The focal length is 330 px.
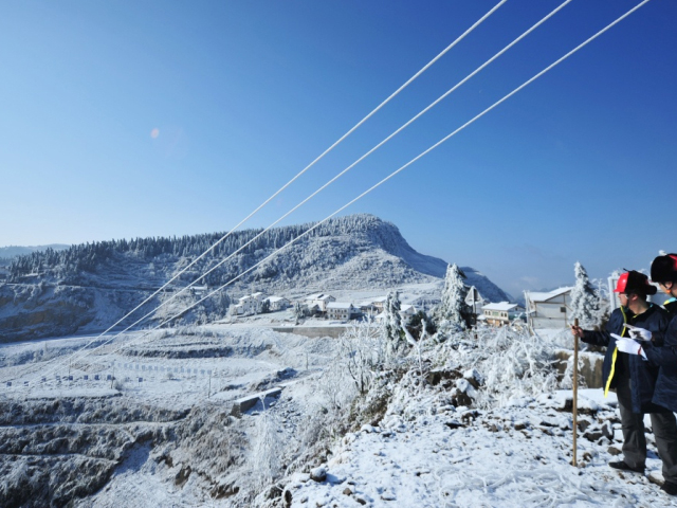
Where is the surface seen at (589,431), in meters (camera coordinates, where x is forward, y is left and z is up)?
(5.00, -3.82, -2.71)

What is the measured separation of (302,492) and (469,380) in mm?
6205

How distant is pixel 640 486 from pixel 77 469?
37.6m

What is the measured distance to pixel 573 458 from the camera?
4.07 meters

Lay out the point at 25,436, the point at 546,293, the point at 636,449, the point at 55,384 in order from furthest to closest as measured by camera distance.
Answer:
1. the point at 55,384
2. the point at 25,436
3. the point at 546,293
4. the point at 636,449

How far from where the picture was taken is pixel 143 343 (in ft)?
189

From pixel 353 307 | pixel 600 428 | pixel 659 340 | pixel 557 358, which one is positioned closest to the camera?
pixel 659 340

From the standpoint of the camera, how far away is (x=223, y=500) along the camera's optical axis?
20.2m

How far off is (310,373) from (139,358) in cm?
2937

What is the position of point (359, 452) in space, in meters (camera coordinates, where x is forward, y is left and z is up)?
(5.22, -0.33, -3.20)

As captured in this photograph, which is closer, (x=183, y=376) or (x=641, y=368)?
(x=641, y=368)

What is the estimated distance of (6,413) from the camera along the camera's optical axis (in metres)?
33.8

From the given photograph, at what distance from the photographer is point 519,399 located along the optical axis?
22.6 feet

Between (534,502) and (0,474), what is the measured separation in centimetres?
4140

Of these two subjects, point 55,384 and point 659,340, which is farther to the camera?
point 55,384

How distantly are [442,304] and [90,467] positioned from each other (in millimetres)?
31586

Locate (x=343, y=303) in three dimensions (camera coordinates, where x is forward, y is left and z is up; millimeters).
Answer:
(73116, -999, -11249)

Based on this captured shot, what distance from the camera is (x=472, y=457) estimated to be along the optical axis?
4.60m

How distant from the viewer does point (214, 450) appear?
26.3 metres

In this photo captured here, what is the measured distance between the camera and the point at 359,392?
48.9ft

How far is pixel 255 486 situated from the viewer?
1775 cm

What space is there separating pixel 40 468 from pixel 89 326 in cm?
5847

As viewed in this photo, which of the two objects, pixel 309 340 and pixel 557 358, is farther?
pixel 309 340
